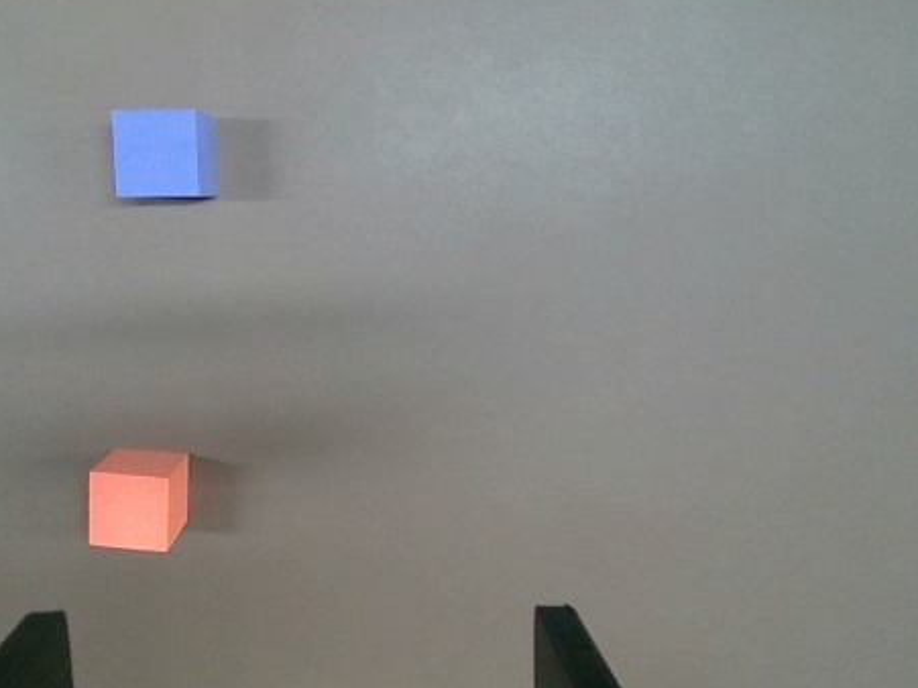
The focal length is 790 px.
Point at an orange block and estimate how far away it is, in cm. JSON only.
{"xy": [135, 485], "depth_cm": 59.5}
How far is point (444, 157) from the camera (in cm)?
59.6
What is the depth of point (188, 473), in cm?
65.3
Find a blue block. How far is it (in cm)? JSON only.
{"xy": [167, 147], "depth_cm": 54.7}
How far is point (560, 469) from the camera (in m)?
0.635
